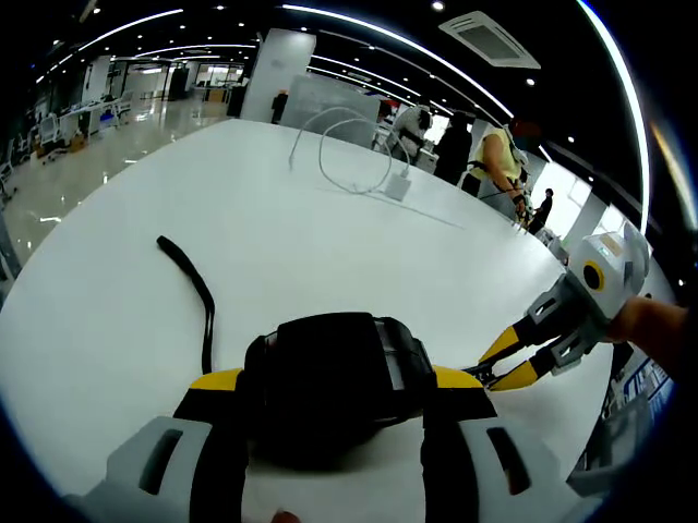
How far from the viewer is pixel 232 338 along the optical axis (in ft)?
0.48

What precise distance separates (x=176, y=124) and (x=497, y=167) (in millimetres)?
4638

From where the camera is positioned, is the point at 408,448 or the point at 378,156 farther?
the point at 378,156

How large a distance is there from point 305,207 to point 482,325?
11.50 inches

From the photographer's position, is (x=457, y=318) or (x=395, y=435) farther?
(x=457, y=318)

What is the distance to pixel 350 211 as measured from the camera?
358 millimetres

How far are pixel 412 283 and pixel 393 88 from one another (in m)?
7.13

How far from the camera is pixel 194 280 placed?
0.16 m

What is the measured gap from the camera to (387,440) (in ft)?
0.40

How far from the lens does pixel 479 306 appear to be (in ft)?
0.93

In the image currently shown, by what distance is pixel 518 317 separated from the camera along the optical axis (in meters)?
0.30

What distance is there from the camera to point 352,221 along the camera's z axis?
336 millimetres

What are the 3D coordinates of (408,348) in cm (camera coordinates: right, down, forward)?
(2.7, 3.4, 8.7)

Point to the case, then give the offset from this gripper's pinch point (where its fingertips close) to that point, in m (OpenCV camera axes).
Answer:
(333, 372), offset (-0.007, -0.023, -0.046)

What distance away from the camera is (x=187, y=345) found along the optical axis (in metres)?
0.12

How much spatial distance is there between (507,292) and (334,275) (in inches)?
13.78

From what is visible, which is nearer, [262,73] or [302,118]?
[302,118]

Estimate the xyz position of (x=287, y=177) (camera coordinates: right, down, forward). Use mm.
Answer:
(-101, -159, 390)
